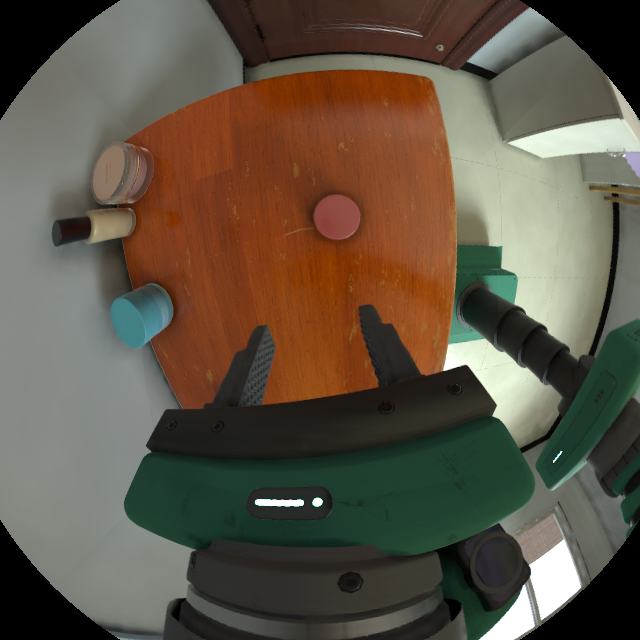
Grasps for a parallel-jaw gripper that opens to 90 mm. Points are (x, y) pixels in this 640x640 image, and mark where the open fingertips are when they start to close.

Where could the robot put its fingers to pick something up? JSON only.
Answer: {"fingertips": [[312, 193], [359, 241]]}

